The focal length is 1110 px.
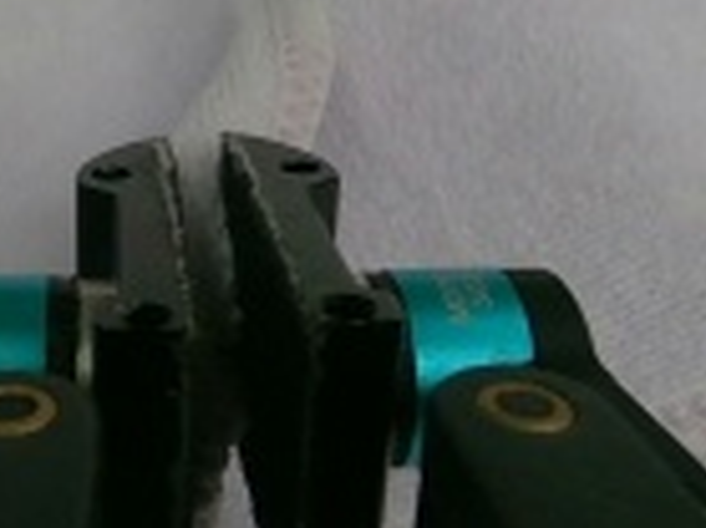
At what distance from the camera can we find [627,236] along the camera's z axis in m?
0.144

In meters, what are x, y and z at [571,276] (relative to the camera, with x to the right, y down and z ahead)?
(0.025, 0.001, 0.141)

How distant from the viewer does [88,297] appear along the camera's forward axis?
86 millimetres

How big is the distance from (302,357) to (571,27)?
0.314 feet

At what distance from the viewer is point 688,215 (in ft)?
0.479

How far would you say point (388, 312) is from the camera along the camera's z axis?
0.082 metres

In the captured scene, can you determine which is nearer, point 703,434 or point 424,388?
point 424,388

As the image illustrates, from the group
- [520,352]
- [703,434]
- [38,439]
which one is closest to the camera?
[38,439]

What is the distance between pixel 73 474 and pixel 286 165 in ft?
0.166

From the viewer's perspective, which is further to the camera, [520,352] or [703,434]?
[703,434]

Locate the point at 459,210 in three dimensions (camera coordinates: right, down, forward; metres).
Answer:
(0.012, -0.007, 0.145)

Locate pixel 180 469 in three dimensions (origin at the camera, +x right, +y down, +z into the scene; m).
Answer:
(-0.013, 0.015, 0.082)

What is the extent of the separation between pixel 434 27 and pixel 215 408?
0.080 meters

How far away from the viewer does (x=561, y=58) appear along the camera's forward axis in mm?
159

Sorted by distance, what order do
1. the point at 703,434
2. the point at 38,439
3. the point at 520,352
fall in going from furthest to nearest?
the point at 703,434 > the point at 520,352 > the point at 38,439

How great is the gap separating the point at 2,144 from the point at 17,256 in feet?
0.055

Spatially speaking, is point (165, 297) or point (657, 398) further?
point (657, 398)

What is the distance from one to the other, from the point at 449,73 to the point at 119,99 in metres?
0.045

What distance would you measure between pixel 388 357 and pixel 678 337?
0.211ft

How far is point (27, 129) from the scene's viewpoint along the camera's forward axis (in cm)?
14.2

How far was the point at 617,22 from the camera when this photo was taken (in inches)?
6.55

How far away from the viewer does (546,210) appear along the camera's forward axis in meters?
0.146

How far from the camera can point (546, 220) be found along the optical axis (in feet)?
0.476
